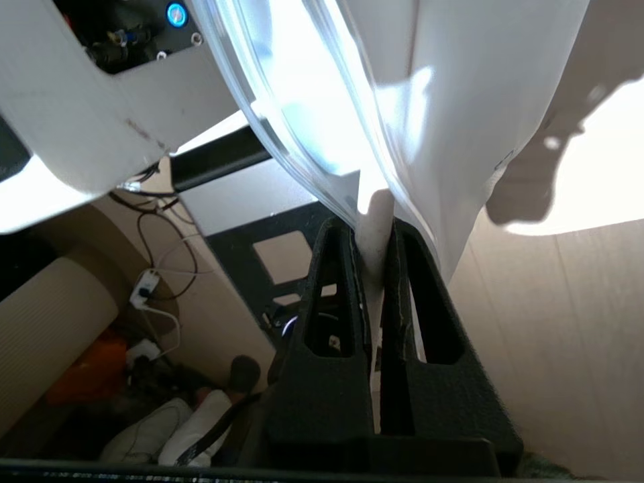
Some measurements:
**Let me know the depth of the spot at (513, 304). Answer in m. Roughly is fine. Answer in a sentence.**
I'd say 1.2 metres.

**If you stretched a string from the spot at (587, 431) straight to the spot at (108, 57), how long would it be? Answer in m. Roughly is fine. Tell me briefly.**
approx 1.7 metres

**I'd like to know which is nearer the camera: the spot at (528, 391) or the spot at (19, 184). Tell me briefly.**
The spot at (19, 184), it seems.

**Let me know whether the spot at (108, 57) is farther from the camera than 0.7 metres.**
No

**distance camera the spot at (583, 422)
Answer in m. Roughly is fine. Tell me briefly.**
About 1.4 metres.

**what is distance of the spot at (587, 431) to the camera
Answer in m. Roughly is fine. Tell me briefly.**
Approximately 1.4 metres.

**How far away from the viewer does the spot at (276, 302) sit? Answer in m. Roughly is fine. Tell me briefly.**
About 0.5 metres from the camera.

